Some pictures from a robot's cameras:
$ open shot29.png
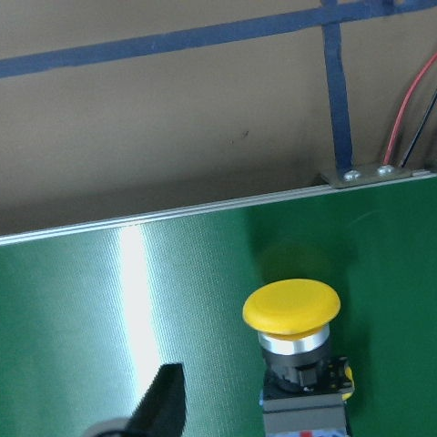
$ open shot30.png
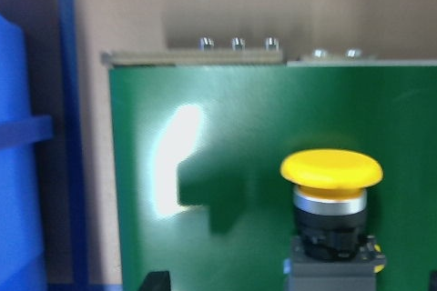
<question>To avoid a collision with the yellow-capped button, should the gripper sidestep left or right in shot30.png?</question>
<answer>left</answer>
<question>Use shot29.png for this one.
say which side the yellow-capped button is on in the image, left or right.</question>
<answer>right</answer>
